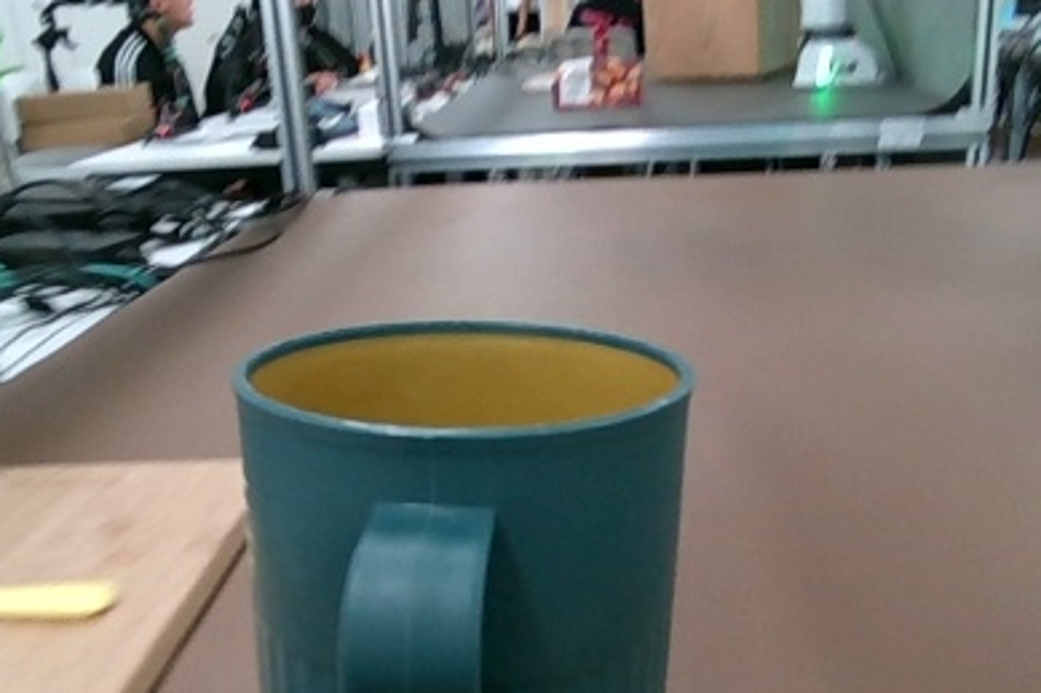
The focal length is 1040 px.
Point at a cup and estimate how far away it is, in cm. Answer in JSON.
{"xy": [461, 485], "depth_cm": 14.7}
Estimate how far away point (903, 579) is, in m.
0.47
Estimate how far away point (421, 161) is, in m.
2.05
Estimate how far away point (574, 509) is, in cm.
15.1
